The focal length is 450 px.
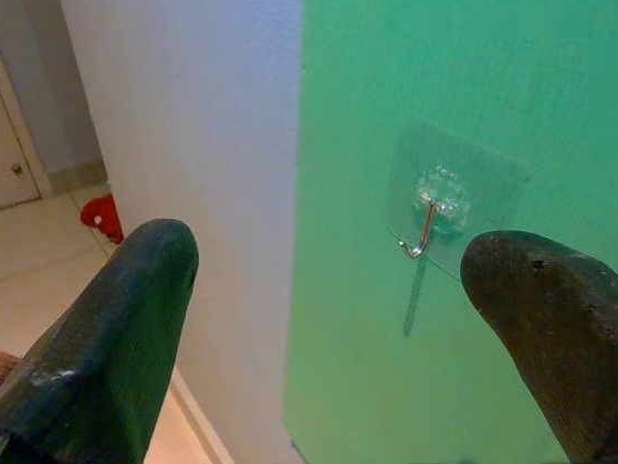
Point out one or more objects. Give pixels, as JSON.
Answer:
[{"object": "clear hook", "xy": [427, 228]}]

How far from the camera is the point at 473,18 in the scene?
0.459ft

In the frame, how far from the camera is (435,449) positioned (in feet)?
0.765

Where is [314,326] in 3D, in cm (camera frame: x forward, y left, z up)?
(30.8, -0.3, -6.7)

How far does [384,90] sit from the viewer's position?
183 millimetres

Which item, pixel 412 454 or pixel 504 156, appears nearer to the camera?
pixel 504 156

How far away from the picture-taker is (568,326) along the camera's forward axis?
7.3 centimetres

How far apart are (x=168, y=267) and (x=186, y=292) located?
13 mm

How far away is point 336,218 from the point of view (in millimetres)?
243

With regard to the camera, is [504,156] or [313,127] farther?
[313,127]

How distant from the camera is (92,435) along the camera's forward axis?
0.060m

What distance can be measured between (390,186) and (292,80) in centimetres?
9.0

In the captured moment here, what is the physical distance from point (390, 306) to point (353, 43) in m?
0.129

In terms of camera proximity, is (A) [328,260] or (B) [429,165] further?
(A) [328,260]

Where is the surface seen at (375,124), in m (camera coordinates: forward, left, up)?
(0.194, -0.029, 0.048)

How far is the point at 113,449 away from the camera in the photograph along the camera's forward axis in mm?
63

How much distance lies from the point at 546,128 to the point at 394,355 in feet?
0.480

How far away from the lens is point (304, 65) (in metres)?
0.223
